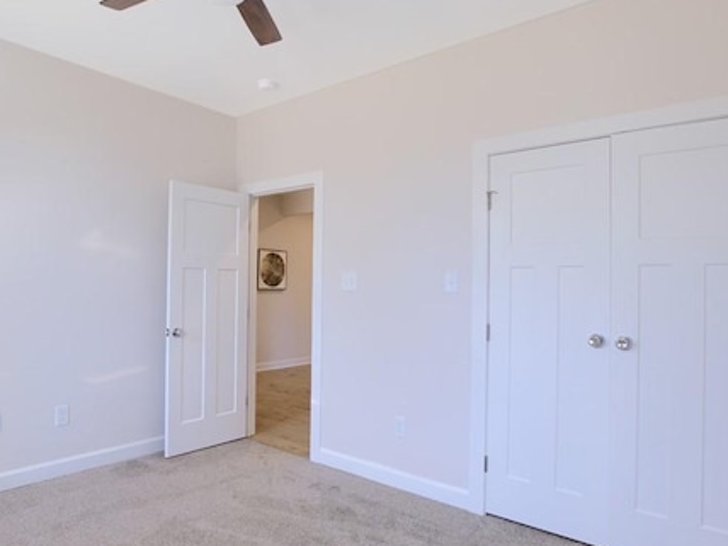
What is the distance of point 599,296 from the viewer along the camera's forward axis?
2603 millimetres

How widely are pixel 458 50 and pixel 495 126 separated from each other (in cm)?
54

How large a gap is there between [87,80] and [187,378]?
2159mm

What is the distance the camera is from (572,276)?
2682mm

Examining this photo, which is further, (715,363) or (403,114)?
(403,114)

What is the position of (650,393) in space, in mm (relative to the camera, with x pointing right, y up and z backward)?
(1272, -547, -2468)

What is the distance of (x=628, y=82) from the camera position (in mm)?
2554

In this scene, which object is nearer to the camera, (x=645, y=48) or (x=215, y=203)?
(x=645, y=48)

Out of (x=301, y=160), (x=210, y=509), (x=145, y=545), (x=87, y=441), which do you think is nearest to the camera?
(x=145, y=545)

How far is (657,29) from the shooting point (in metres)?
2.50

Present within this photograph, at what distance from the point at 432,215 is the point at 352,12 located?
1193 mm

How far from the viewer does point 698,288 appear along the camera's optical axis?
7.81ft

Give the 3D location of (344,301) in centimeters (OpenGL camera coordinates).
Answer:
(-15, -20, -347)

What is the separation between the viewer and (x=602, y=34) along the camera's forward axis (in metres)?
2.62

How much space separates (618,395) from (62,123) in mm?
3506

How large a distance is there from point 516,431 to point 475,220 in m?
1.15

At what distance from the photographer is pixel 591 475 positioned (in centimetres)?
261

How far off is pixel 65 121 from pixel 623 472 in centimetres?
369

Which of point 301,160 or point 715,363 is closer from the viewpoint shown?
point 715,363

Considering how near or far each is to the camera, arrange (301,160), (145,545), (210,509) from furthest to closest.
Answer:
1. (301,160)
2. (210,509)
3. (145,545)

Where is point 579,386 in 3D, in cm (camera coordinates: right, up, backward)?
(104, -56, -265)

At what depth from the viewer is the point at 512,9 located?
2.70m

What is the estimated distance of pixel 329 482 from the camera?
10.4 feet
